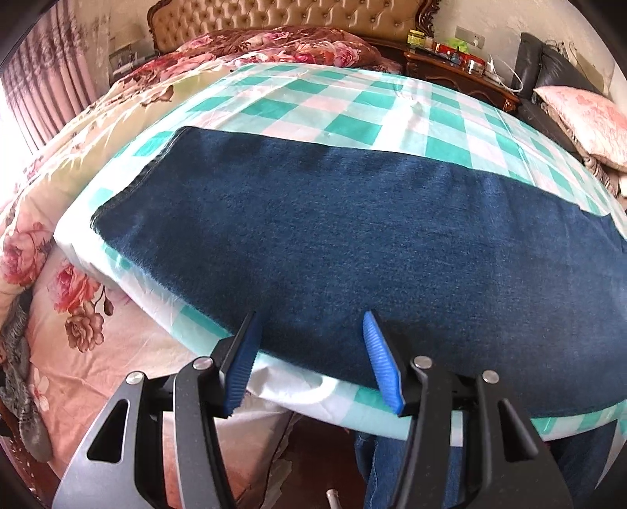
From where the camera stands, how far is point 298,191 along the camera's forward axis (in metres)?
0.173

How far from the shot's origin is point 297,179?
0.179m

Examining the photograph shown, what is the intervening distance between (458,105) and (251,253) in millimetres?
443

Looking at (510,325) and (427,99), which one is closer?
(510,325)

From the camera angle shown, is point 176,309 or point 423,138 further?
point 423,138

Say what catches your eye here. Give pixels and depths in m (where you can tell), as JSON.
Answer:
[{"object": "floral quilt", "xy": [58, 165]}, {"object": "green-and-white checked cloth", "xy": [352, 102], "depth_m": 0.284}, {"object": "wooden nightstand", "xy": [458, 74], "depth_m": 0.657}]

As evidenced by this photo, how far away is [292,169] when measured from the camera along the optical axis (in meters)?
0.183

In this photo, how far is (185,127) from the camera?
0.192 meters

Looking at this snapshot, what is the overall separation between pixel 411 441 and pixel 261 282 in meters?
0.111

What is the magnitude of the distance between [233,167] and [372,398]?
0.190 m

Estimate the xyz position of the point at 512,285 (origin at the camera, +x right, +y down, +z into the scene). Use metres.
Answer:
(0.137, 0.019, 0.123)

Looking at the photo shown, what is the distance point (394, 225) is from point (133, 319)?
318 millimetres

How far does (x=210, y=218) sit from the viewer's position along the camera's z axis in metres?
0.157

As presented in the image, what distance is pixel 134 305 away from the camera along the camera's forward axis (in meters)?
0.253

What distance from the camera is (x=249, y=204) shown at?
16.5 centimetres

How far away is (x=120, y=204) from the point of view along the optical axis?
14.5 cm

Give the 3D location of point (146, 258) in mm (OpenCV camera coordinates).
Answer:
(-111, 0, 133)

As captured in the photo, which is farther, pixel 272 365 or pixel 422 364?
pixel 272 365
